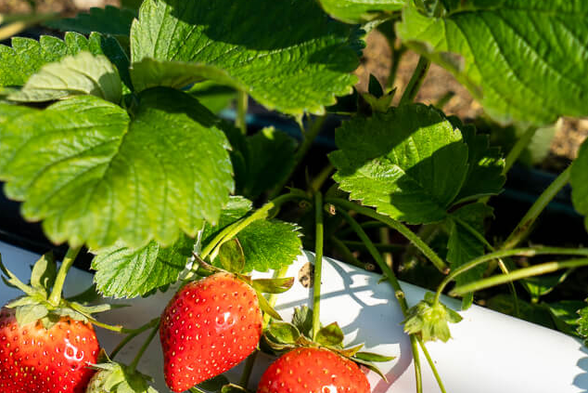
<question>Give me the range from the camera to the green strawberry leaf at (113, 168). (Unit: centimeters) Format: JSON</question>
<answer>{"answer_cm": 27.5}</answer>
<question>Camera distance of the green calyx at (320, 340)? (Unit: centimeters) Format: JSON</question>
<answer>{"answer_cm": 30.0}</answer>
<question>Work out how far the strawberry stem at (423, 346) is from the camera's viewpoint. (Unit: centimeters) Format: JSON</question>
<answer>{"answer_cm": 29.4}</answer>
